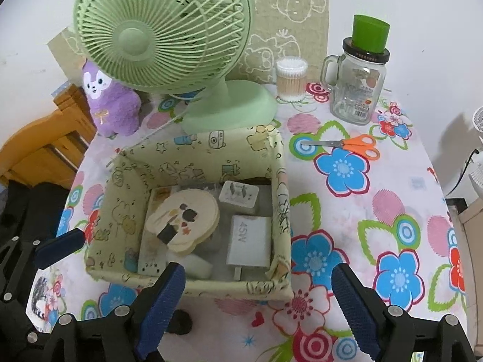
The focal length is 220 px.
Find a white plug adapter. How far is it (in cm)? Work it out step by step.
Location: (238, 193)
Edge pixels: (220, 194), (258, 200)
Apparent span = √((258 − 220)² + (200 − 194)²) = 38 px
True span ≈ 4.1 cm
Distance from the camera = focal length × true span ÷ apparent span = 220 × 4.1 ÷ 38 = 23.7 cm
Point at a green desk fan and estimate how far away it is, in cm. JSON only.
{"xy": [159, 32], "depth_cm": 13.3}
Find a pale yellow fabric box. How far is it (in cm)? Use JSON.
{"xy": [202, 150], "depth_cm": 22.5}
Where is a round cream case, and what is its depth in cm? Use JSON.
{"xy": [185, 218], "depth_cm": 21.6}
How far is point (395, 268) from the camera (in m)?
0.225
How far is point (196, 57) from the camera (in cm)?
16.9
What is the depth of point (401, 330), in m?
0.057
